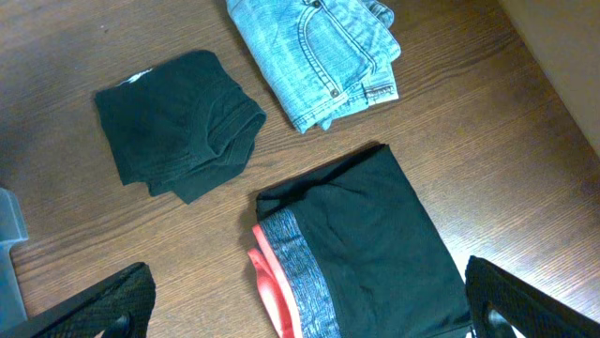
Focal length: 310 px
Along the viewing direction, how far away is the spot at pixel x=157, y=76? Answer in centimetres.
34.6cm

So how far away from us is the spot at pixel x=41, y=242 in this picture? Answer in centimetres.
33.9cm

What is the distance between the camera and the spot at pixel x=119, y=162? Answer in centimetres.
33.0cm

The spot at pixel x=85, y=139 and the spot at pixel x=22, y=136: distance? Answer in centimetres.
7.5cm

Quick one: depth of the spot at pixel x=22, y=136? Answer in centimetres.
35.8cm

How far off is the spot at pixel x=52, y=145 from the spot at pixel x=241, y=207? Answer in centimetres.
23.7cm

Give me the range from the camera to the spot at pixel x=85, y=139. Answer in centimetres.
36.1cm

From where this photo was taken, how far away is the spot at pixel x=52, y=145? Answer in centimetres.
35.8cm

